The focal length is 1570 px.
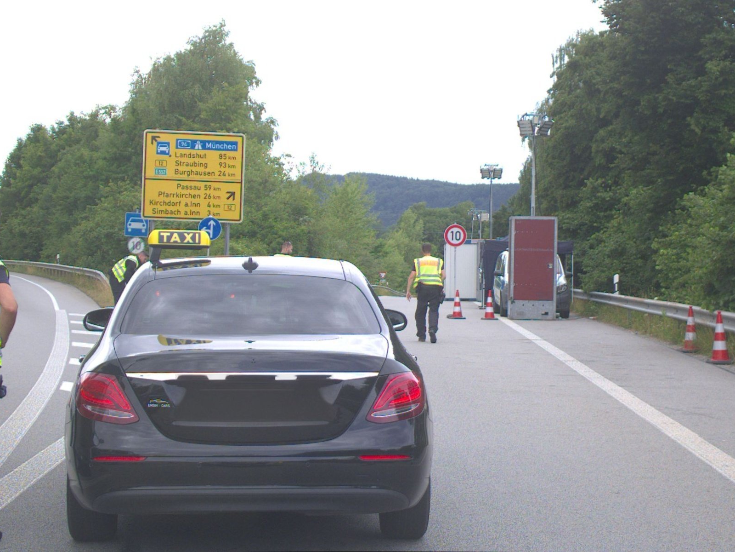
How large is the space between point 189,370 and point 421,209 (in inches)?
1374

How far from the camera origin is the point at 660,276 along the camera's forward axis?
4367cm

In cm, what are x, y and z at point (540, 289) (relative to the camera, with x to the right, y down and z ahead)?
(454, 35, 4119)

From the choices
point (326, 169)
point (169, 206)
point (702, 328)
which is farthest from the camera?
point (326, 169)

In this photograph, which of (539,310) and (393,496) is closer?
(393,496)

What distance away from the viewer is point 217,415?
7.14 meters

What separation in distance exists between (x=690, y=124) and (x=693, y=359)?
800 inches

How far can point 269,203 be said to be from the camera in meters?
63.5

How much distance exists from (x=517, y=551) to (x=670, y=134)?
1408 inches

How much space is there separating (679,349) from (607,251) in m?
22.0

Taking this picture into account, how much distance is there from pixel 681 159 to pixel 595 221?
54.6ft

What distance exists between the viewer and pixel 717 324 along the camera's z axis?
25.9 metres

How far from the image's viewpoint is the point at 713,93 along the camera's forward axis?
4009cm

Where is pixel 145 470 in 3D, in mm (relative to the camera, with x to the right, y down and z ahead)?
(-986, 857, 7000)

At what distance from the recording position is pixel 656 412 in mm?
15512

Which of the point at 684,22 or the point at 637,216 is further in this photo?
the point at 637,216

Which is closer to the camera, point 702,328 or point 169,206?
point 702,328

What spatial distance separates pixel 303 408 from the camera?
7096 mm

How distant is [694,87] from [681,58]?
1.51 m

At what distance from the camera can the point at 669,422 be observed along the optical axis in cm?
1456

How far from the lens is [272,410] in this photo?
7184mm

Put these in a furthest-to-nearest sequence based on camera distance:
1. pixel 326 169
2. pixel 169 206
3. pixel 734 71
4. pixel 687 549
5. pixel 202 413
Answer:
pixel 326 169 → pixel 169 206 → pixel 734 71 → pixel 687 549 → pixel 202 413

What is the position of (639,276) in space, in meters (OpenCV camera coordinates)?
(7.90, 0.01, 45.77)
